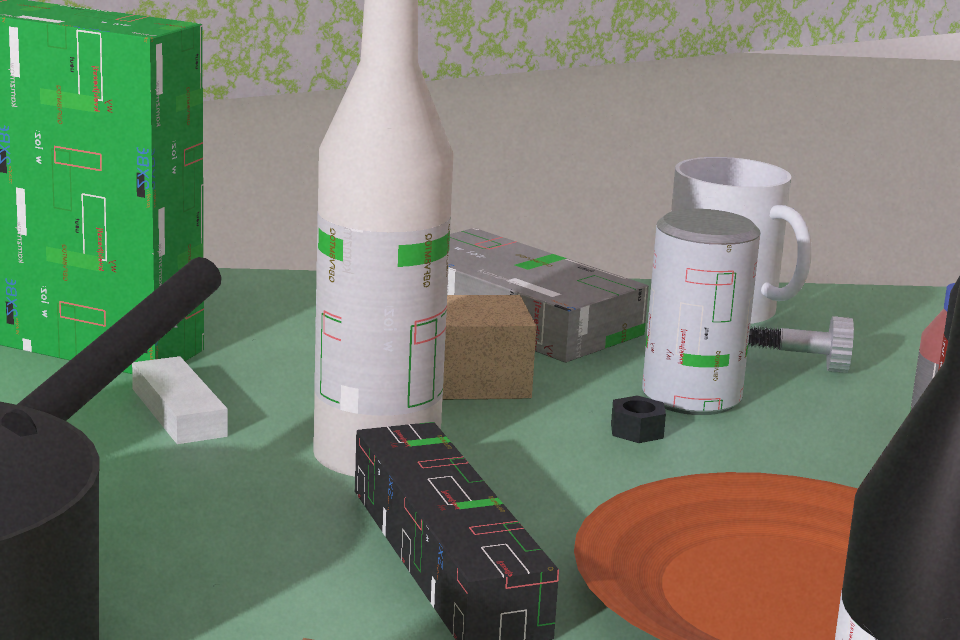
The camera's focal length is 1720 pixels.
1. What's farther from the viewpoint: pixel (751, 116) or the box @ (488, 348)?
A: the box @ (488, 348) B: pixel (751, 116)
B: pixel (751, 116)
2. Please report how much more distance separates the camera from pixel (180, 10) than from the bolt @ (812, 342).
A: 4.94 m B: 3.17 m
B: 3.17 m
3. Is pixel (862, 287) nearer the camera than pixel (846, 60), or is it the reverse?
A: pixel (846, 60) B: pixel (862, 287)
B: pixel (862, 287)
